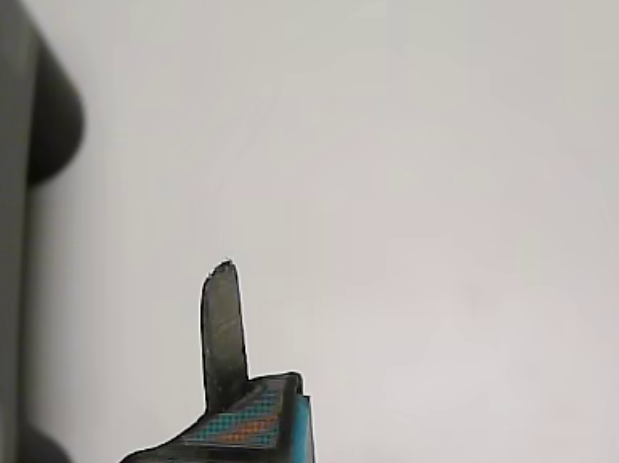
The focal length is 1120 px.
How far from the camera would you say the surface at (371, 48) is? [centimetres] 31.7 centimeters
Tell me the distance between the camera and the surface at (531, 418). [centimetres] 26.1 centimeters
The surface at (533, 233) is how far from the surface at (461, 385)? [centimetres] 4.5 centimeters
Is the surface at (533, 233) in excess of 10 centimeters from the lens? yes
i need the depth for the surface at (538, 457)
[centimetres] 25.7 centimeters
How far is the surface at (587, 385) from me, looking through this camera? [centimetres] 26.2 centimeters
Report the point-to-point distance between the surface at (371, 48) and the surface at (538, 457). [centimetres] 12.8 centimeters
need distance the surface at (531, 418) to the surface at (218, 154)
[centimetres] 11.5 centimeters
